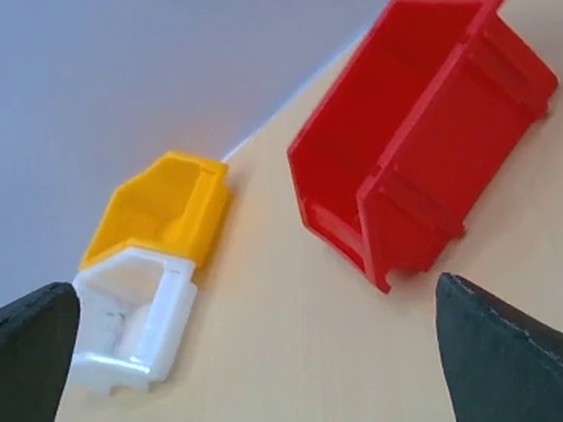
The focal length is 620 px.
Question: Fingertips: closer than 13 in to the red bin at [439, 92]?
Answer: yes

